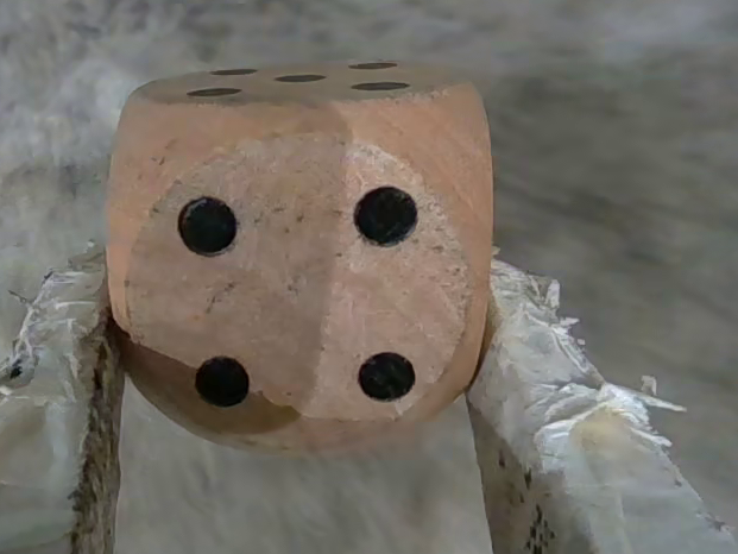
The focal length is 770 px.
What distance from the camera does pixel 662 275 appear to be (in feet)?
0.513

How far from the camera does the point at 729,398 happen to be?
160mm

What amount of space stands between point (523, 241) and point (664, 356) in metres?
0.035

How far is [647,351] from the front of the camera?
0.159m

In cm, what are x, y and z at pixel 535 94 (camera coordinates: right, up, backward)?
(3.0, 3.4, -15.2)

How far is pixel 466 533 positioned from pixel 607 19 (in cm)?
10.4

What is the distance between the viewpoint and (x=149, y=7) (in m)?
0.152

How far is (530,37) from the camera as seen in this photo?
151mm

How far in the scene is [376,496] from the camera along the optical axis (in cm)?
16.6

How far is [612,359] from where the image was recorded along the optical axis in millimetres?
160

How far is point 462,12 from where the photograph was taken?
15.0 centimetres

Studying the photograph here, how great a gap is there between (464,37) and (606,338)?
2.52 inches

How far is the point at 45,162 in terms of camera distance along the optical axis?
157 millimetres

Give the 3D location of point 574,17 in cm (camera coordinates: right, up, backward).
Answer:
(3.6, 4.7, -15.0)

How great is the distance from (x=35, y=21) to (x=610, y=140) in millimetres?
117

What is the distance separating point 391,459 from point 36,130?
104 millimetres

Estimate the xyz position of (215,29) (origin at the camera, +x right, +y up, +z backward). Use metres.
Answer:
(-0.031, 0.049, -0.152)
